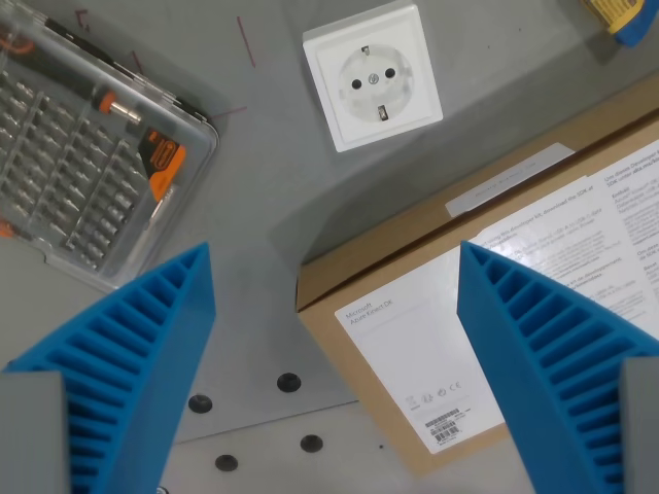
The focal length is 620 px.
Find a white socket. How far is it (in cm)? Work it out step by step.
Position in the image: (369, 61)
Opposite edges: (318, 92), (428, 57)
Apparent size = sqrt((428 - 318)^2 + (92 - 57)^2) = 115 px
Actual size: about 6.0 cm
Distance from the camera = focal length * actual size / apparent size = 620 * 6.0 / 115 = 32.3 cm
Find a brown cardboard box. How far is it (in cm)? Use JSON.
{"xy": [408, 241], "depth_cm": 35.9}
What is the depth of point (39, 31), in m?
0.35
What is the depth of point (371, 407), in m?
0.40
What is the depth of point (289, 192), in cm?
40.5
